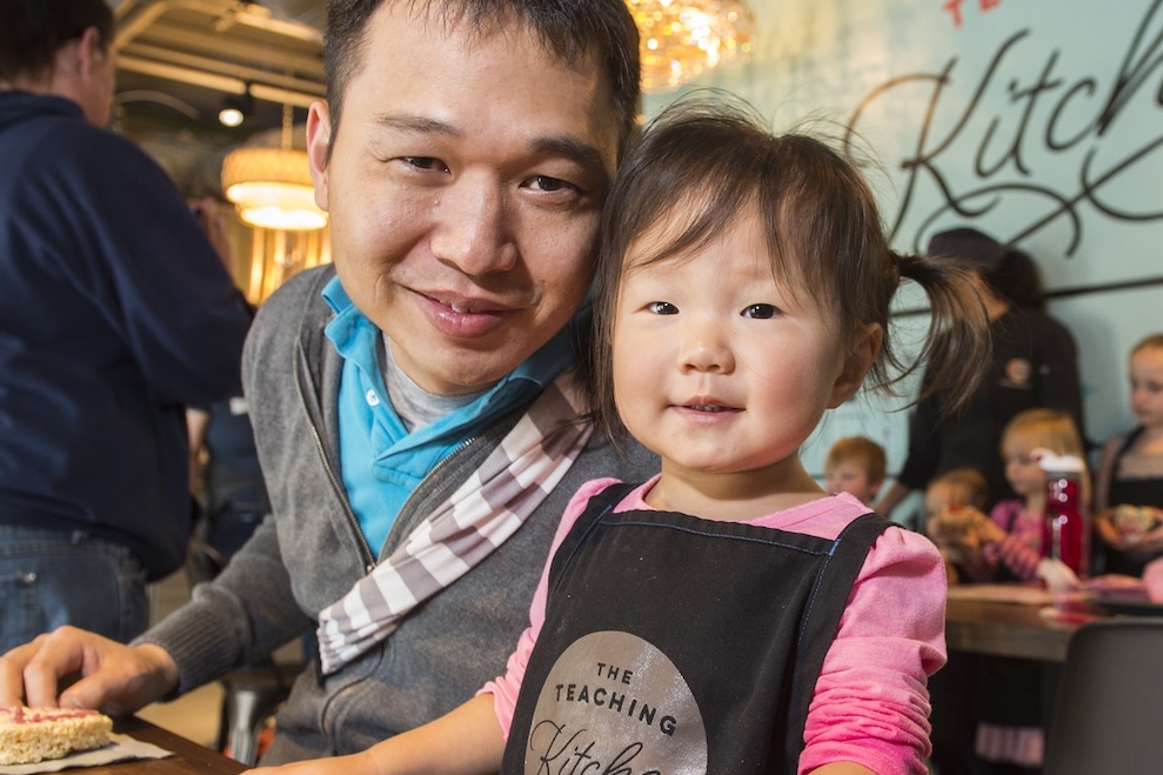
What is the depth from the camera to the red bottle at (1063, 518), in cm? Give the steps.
Edge pixels: (1053, 453), (1053, 582)
Physical size across the line of sight ≈ 32.0 cm
Apparent size = 582 − 453 = 129 px
Focal length ≈ 1200 px
Depth = focal length × physical size ÷ apparent size = 1200 × 32.0 ÷ 129 = 297.7 cm
